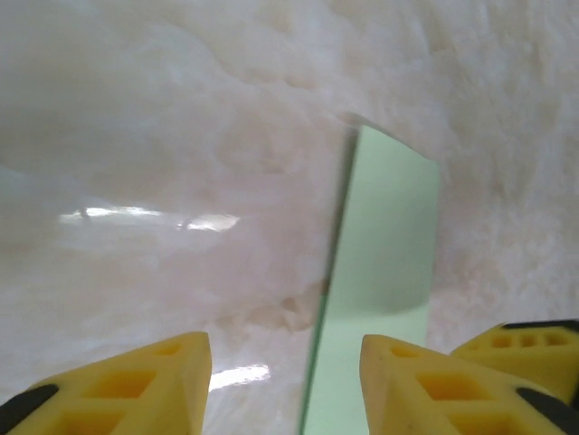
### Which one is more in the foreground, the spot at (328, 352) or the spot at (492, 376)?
the spot at (492, 376)

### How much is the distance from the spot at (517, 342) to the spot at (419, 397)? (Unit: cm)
13.4 centimeters

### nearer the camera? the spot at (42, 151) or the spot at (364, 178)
the spot at (42, 151)

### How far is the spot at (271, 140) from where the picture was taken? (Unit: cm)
17.2 centimeters

